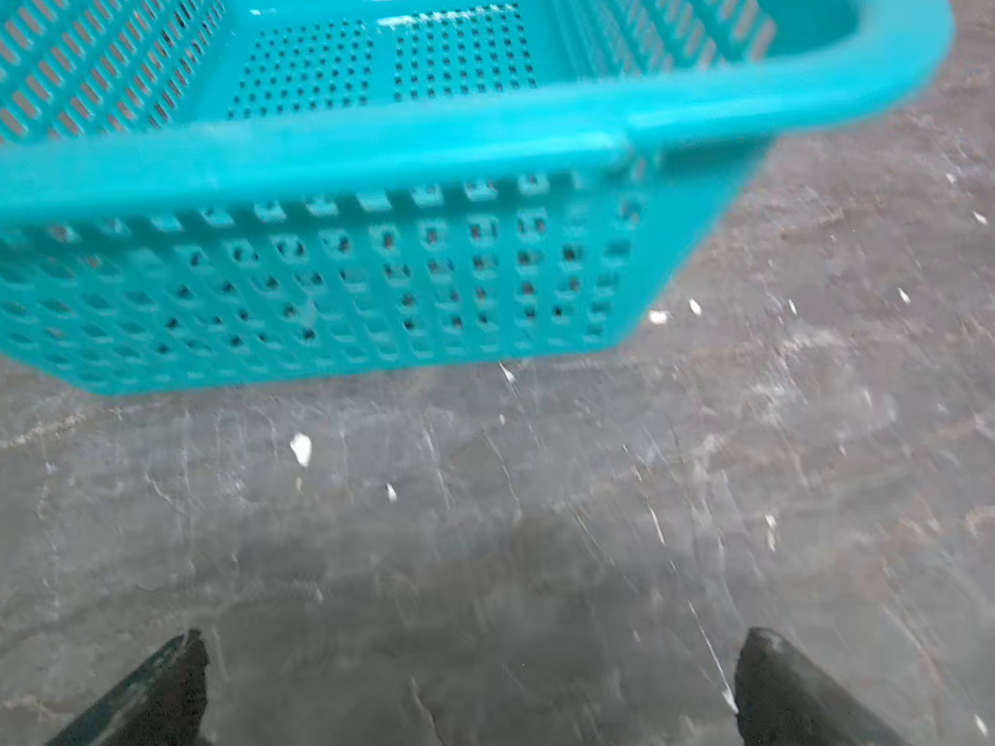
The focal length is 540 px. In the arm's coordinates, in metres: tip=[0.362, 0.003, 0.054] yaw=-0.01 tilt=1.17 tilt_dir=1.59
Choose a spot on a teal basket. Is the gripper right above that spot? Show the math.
Teal basket: at (286, 138)
Going straight down, the gripper lands at: (484, 719)
Gap right in the image ~ -0.025 m
Gap up in the image ~ 0.058 m
Image right, in the arm's axes = (cos(yaw), sin(yaw)) = (cos(-0.01), sin(-0.01)) = (1.000, -0.010)
Image up, in the arm's axes = (-sin(yaw), cos(yaw)) = (0.010, 1.000)
Move = gap right * image right + gap up * image up = -0.025 * (1.000, -0.010) + 0.058 * (0.010, 1.000) = (-0.024, 0.058) m
New position = tip + move = (0.362, 0.003) + (-0.024, 0.058) = (0.338, 0.061) m
Length of the move = sqrt((-0.024)**2 + 0.058**2) = 0.063 m
Lined up (within 0.02 m)? 0.063 >= 0.02, so no
